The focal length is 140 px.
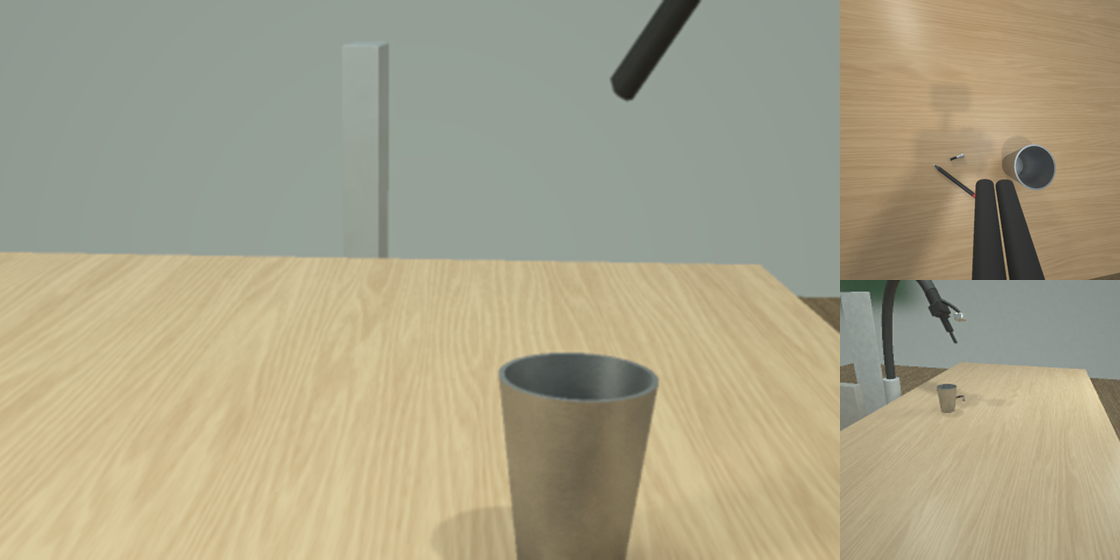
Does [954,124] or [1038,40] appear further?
[1038,40]

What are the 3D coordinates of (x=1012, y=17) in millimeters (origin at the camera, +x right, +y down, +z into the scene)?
(97, -362, 417)

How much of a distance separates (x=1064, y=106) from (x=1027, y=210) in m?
0.301

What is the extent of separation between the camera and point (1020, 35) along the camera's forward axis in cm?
41.3

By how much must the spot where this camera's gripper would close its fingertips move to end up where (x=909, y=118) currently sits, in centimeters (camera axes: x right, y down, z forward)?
(-17.1, -7.6, 23.9)

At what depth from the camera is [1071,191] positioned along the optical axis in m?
0.369

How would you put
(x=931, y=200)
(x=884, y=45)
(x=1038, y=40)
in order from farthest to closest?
(x=1038, y=40), (x=884, y=45), (x=931, y=200)

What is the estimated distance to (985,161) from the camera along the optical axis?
34.1 centimetres

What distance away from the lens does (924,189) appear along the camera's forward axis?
0.309m

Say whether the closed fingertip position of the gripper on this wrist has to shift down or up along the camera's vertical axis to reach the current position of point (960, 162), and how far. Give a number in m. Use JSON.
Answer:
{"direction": "down", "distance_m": 0.027}

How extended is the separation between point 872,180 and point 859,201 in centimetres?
4.5

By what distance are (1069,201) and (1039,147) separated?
0.213m

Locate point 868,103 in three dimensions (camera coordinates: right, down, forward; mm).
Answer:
(-248, -82, 314)

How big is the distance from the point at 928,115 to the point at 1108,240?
558mm

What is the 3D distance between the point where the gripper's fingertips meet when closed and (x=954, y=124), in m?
0.272

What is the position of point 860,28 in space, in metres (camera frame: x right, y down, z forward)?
(-0.283, -0.263, 0.334)

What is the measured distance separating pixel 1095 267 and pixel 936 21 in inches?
29.36

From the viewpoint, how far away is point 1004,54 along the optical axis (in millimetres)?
394

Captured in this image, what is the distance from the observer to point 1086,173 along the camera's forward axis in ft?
1.263

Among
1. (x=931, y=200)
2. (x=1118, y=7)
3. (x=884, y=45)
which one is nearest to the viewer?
(x=931, y=200)

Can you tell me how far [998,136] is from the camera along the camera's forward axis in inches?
14.01

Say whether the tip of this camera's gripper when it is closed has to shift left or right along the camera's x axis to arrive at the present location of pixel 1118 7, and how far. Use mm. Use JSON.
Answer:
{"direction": "right", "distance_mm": 488}

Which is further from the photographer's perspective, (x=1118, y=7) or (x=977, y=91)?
(x=1118, y=7)

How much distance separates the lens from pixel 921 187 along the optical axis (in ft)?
1.010

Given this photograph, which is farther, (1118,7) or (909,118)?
(1118,7)

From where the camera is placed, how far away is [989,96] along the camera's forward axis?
36.7 cm

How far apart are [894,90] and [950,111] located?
136mm
